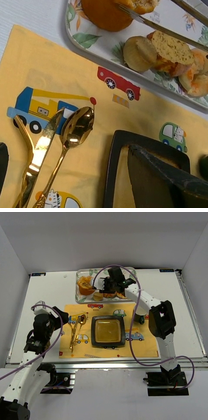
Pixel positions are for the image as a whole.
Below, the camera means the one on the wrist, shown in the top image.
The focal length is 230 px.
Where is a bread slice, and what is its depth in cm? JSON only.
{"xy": [173, 46], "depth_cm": 45.9}
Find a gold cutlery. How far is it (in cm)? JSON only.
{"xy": [75, 126], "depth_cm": 32.9}
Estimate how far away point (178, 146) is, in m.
0.475
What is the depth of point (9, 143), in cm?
30.0
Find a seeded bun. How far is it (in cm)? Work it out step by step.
Pixel: (106, 1)
Opposite edges: (82, 6), (156, 6)
Apparent size = 156 - 82 = 74 px
Actual size ~ 12.6 cm
Distance from the camera = focal length * actual size / apparent size = 230 * 12.6 / 74 = 39.2 cm
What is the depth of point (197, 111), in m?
0.537
